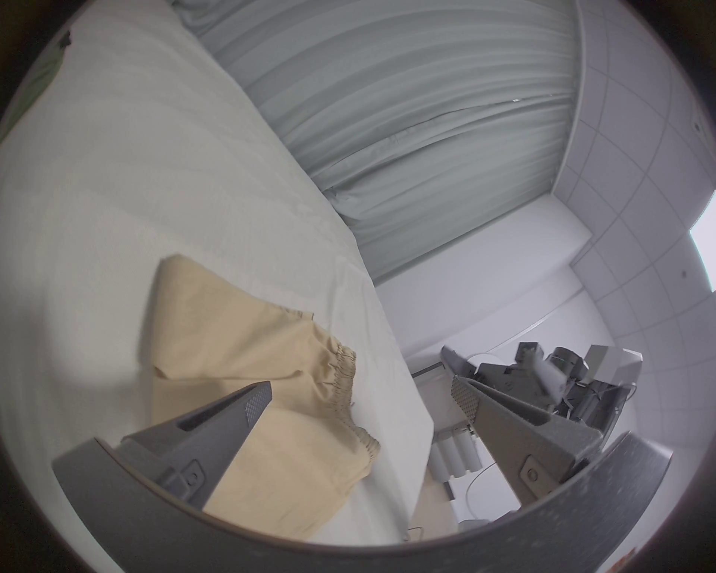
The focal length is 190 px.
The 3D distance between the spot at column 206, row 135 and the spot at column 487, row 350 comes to two hundred seventy-five centimetres.
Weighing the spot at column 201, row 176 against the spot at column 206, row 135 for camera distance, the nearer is the spot at column 201, row 176.
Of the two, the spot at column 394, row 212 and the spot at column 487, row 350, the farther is the spot at column 487, row 350.
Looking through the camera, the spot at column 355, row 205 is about one hundred thirty-one centimetres away.
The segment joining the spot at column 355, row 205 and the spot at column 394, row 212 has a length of thirty-four centimetres.
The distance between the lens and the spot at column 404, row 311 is two hundred four centimetres.
